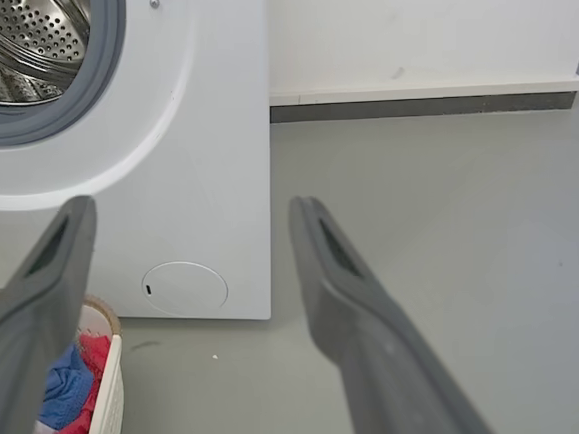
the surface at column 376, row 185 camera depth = 99 centimetres
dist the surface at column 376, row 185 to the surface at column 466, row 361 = 39 centimetres
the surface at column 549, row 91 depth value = 117 centimetres
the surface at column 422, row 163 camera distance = 105 centimetres
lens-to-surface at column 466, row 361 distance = 70 centimetres
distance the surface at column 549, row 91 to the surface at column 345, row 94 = 43 centimetres
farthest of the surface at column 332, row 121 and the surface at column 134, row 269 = the surface at column 332, row 121
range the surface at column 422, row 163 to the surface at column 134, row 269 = 65 centimetres
